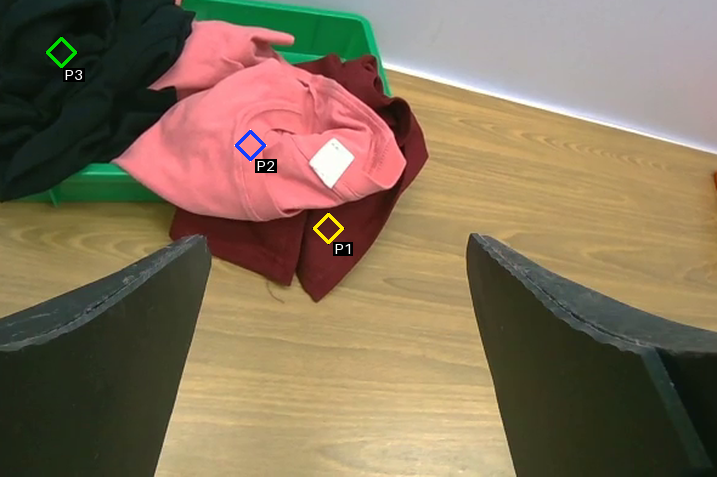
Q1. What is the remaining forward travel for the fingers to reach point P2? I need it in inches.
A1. 7.3 inches

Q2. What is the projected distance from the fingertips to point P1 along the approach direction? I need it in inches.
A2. 6.2 inches

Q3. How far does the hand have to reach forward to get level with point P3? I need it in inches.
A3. 8.4 inches

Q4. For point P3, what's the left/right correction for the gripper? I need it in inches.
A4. left by 8.2 inches

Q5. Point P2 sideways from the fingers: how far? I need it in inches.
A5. left by 3.0 inches

